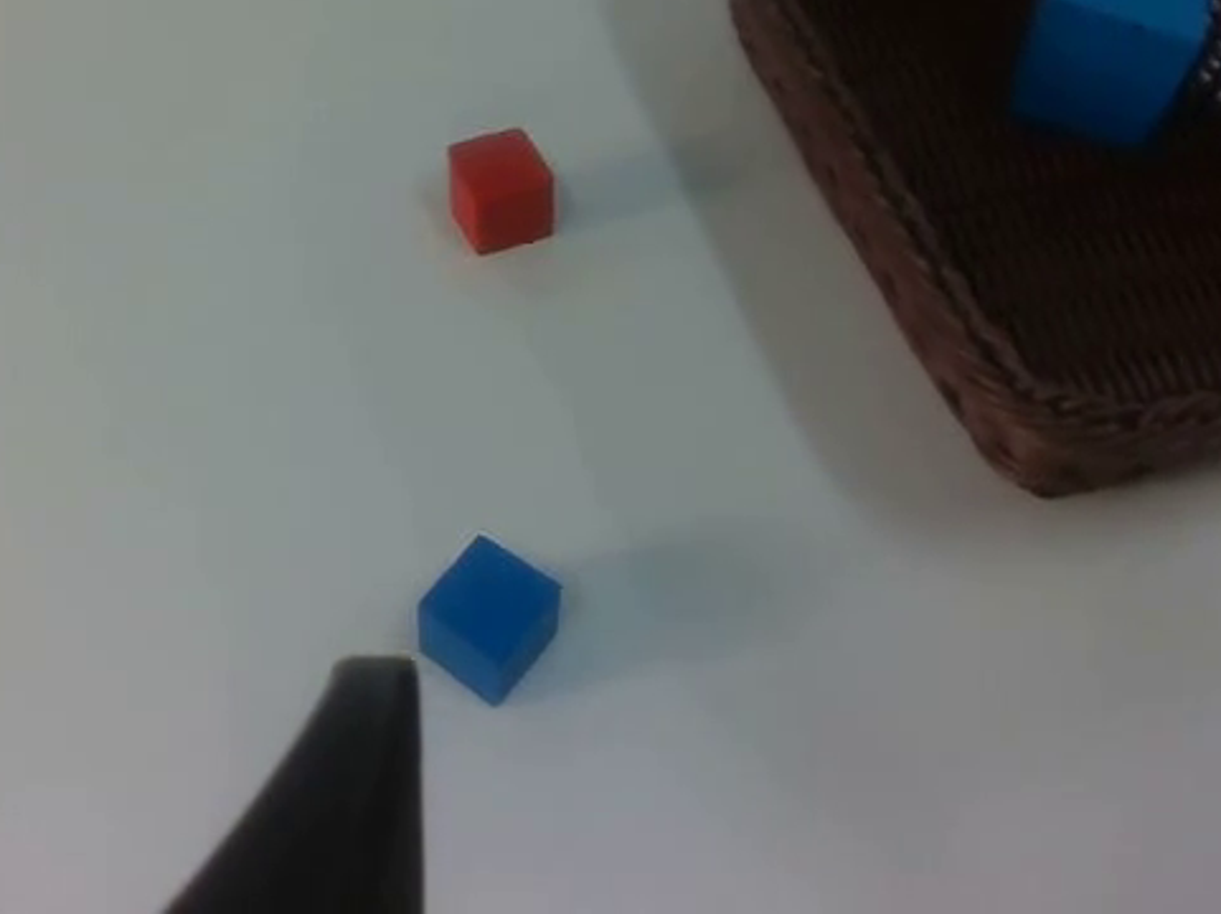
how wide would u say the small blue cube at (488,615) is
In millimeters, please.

35 mm

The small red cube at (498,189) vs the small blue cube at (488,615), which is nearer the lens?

The small blue cube

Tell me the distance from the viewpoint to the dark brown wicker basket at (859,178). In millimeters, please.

477 mm

